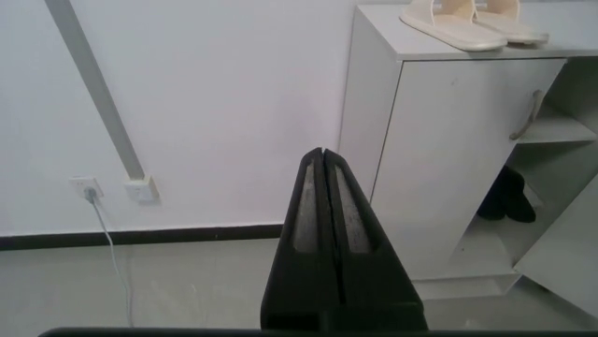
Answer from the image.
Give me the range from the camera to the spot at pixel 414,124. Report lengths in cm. It's roughly 40.1 centimeters from the lens.
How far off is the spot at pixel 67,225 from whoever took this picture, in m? The depth is 0.803 meters.
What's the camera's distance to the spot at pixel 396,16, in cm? I'd estimate 45.1 centimeters.
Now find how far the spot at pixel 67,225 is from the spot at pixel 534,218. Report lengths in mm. approx 1100 millimeters
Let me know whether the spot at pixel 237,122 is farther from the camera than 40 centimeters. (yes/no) Yes
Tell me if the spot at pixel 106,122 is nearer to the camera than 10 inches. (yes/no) No
